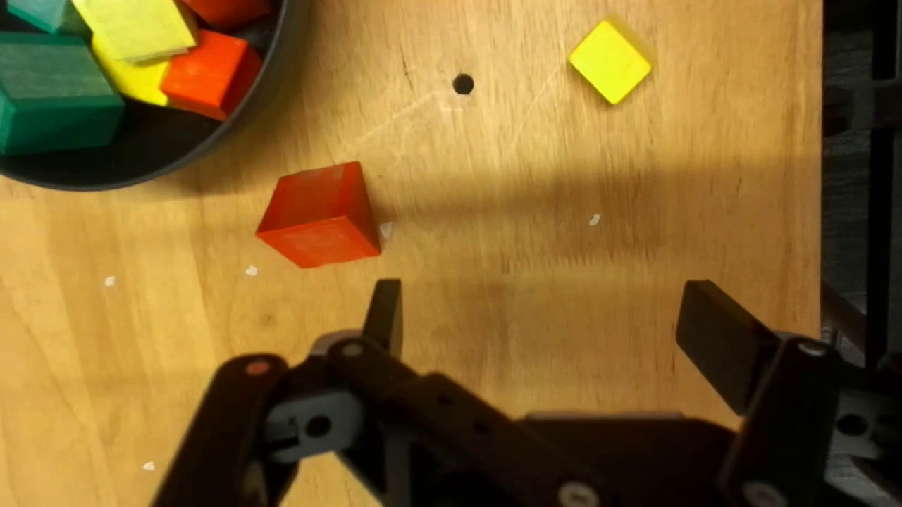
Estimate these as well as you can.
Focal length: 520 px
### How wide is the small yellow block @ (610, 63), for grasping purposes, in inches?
That'd be about 1.1 inches.

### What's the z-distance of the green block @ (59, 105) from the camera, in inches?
Estimated at 7.7 inches.

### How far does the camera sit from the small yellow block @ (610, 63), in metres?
0.207 metres.

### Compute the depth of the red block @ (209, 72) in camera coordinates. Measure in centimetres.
The depth is 21.7 centimetres.

